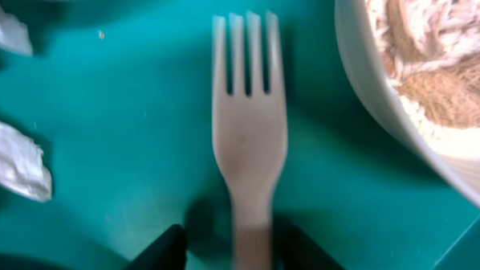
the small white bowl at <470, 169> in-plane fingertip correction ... Right 7.0 centimetres and up 3.2 centimetres
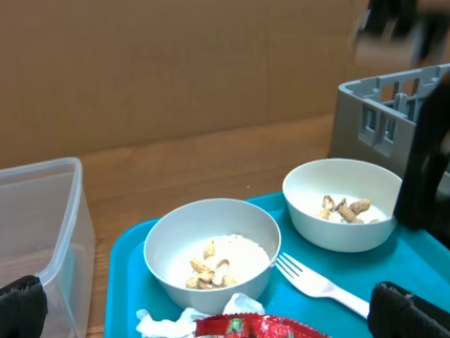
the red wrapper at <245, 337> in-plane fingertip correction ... Right 2.2 centimetres and down 9.6 centimetres
